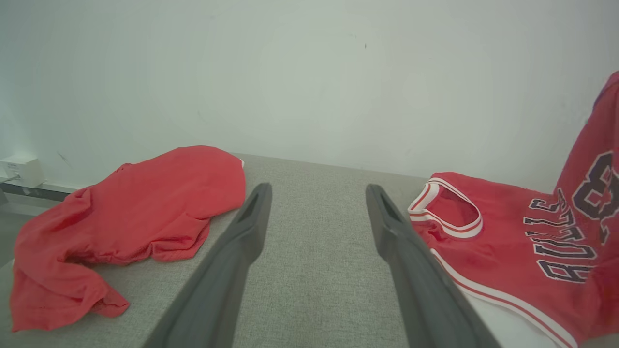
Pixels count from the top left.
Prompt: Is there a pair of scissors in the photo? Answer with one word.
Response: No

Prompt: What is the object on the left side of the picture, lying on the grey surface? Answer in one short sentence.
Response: It is a piece of red cloth that looks like a garment.

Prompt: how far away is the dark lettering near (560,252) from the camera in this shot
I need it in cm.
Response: about 25.9 centimeters

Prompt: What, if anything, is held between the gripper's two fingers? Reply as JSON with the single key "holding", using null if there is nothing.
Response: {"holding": null}

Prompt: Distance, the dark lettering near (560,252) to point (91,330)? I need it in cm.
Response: about 48.0 centimeters

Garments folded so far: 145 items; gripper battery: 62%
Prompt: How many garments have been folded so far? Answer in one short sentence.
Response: So far, 145 items have been folded.

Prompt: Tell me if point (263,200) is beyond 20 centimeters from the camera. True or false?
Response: false

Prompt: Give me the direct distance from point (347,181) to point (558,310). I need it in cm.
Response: about 29.9 centimeters

